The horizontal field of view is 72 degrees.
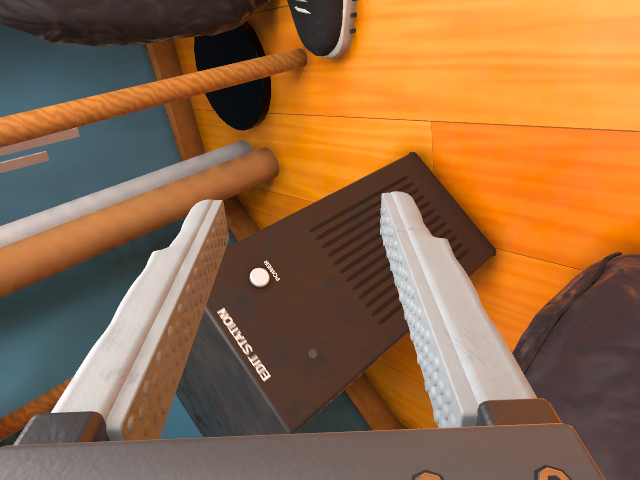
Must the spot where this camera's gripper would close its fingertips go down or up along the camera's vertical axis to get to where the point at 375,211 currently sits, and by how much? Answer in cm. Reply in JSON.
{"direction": "up", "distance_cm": 2.9}

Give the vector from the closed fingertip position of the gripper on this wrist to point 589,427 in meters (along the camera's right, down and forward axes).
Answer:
(0.193, 0.139, 0.137)

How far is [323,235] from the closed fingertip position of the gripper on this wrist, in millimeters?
375

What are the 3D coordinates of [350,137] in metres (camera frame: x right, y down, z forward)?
(0.054, -0.182, 0.784)

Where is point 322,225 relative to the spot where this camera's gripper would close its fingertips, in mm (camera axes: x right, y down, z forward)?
(9, -9, 382)

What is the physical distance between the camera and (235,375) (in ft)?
1.512

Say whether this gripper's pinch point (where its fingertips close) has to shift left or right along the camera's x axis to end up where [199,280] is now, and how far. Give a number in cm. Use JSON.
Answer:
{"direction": "left", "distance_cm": 2.9}

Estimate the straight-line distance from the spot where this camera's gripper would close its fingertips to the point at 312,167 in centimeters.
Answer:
74.2

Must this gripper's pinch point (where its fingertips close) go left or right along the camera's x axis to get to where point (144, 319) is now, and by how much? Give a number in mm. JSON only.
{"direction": "left", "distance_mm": 34}

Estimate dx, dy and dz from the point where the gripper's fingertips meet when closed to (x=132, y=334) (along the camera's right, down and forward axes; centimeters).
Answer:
(-3.5, 3.0, -7.1)

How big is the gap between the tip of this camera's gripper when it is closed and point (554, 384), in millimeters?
281

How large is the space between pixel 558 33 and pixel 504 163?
6.55 inches

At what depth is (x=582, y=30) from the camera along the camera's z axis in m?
0.470

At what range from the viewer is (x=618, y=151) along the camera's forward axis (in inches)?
19.43

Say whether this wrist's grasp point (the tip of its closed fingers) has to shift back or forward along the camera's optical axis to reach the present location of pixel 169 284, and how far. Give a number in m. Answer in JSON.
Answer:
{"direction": "back", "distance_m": 0.055}

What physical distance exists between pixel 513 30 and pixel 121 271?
2.882ft

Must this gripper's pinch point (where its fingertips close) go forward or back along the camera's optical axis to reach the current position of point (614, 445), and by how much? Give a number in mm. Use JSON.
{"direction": "forward", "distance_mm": 124}

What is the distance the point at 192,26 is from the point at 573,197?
1.879 ft

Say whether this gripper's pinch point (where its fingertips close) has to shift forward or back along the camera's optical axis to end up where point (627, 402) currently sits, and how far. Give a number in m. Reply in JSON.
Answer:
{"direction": "forward", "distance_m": 0.141}

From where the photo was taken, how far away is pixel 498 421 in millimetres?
72
